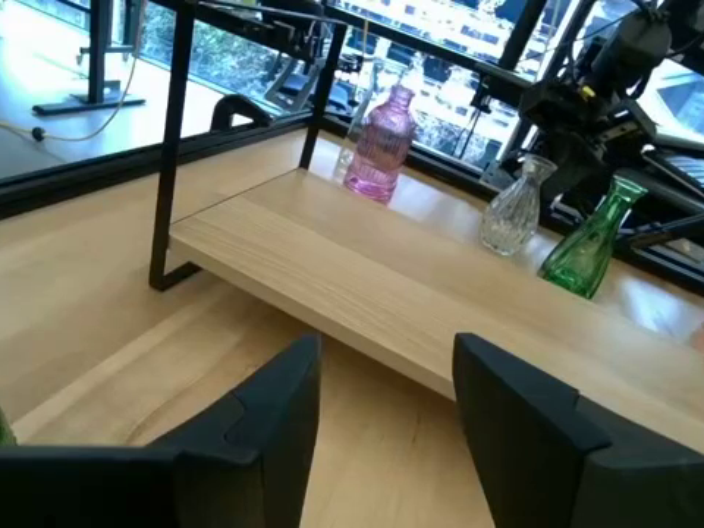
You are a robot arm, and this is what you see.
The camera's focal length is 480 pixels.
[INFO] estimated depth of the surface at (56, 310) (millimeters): 271
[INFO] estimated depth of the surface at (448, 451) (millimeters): 277
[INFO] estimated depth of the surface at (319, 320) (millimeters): 279
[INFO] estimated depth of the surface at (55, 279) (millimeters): 291
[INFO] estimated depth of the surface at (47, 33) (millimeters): 3440
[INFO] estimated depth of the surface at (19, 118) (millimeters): 2332
